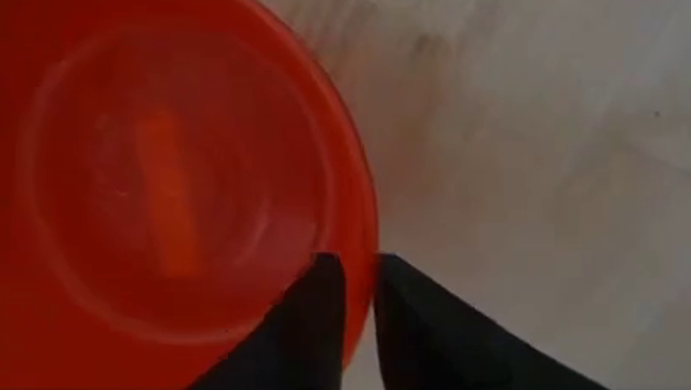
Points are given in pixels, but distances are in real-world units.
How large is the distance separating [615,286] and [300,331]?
118 mm

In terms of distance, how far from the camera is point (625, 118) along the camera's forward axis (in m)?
0.146

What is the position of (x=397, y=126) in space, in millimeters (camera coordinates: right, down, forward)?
(14, -19, 152)

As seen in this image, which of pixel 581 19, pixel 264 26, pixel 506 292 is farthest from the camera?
pixel 506 292

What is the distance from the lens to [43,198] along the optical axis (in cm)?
14.9

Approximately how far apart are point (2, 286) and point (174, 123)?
6.3 cm

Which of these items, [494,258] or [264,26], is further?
[494,258]

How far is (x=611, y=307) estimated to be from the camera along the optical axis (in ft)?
0.523

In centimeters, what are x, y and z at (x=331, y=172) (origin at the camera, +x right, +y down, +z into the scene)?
(-0.4, -0.6, 14.3)

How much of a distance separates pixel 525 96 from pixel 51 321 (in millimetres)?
142

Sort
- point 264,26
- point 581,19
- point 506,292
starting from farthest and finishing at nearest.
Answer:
point 506,292 → point 581,19 → point 264,26

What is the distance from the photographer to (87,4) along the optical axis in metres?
0.121

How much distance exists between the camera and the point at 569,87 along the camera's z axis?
0.146 metres

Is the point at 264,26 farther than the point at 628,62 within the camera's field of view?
No

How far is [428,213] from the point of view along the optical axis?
158 millimetres

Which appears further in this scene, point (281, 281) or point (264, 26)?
point (281, 281)

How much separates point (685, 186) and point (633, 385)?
60 millimetres

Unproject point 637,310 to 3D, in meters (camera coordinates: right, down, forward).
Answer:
(0.081, 0.032, 0.159)

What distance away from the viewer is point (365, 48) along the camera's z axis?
5.83 inches

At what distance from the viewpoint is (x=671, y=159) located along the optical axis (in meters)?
0.148

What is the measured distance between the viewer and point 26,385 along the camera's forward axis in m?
0.135

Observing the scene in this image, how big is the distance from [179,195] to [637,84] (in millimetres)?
125
